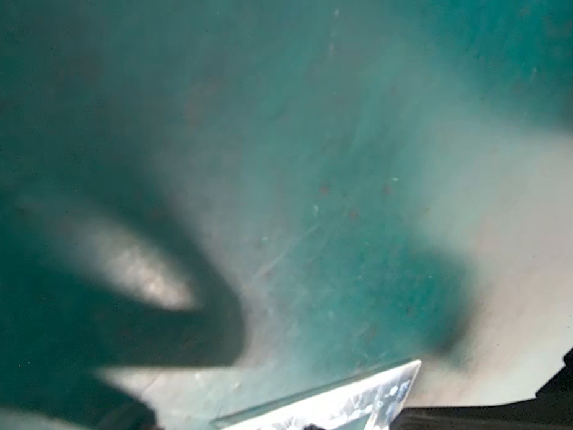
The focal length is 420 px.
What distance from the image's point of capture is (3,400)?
0.07 m

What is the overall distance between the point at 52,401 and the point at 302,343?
2.45 inches

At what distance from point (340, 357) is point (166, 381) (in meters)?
0.06

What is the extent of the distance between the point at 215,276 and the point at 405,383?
0.11 m

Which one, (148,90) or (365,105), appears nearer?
(148,90)

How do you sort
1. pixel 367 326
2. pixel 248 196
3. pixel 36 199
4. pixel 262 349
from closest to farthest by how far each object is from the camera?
pixel 36 199, pixel 248 196, pixel 262 349, pixel 367 326

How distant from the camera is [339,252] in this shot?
107 mm

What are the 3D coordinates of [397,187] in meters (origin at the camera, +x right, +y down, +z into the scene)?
(0.028, -0.007, 0.111)

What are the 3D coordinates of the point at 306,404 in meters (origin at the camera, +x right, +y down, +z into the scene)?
(0.005, 0.054, 0.127)

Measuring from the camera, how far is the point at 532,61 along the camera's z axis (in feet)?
0.41

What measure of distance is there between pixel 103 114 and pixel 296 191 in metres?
0.04

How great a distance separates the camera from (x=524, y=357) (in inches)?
9.64

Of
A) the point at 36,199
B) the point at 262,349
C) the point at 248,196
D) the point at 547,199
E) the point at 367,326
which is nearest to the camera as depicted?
the point at 36,199

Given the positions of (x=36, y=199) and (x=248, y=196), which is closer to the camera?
(x=36, y=199)

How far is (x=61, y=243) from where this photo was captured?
6.3 centimetres

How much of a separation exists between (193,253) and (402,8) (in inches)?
2.47

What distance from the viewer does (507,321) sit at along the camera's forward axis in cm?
20.4

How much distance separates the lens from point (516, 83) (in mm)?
126

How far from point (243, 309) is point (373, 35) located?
0.06m

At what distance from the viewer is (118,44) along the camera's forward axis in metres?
0.06

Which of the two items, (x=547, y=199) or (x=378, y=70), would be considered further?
(x=547, y=199)

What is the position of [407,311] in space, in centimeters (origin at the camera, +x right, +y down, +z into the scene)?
(3.8, 3.0, 14.2)

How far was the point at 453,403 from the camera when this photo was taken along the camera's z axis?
0.20 metres
